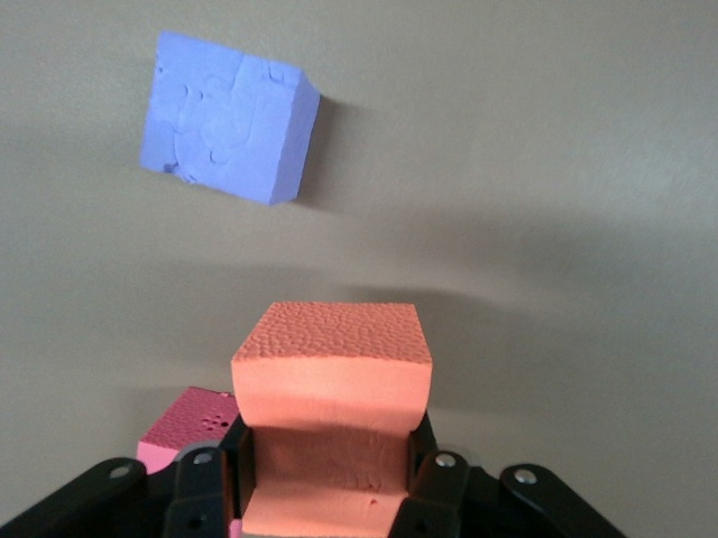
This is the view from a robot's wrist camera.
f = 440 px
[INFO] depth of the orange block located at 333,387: 5.3 inches
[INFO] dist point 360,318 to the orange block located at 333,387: 1.5 inches
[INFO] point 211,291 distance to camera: 10.4 inches
